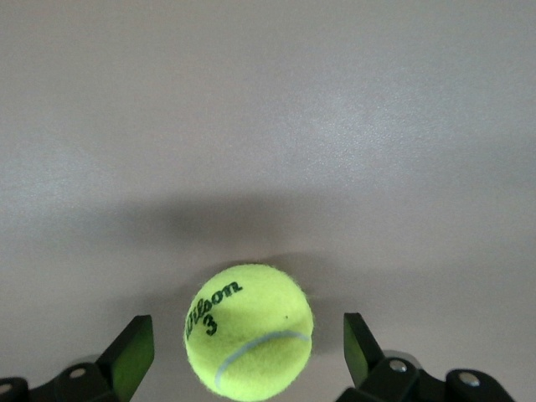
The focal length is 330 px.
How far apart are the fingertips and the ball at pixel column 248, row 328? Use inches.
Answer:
0.4 in, roughly.
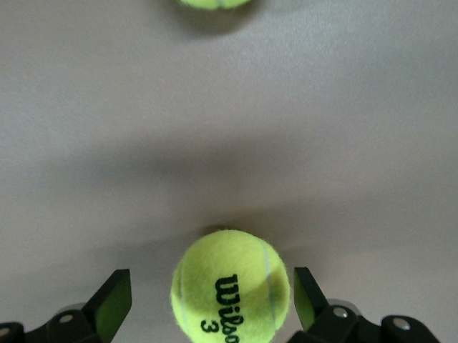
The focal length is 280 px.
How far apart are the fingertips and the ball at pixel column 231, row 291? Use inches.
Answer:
0.9 in, roughly.
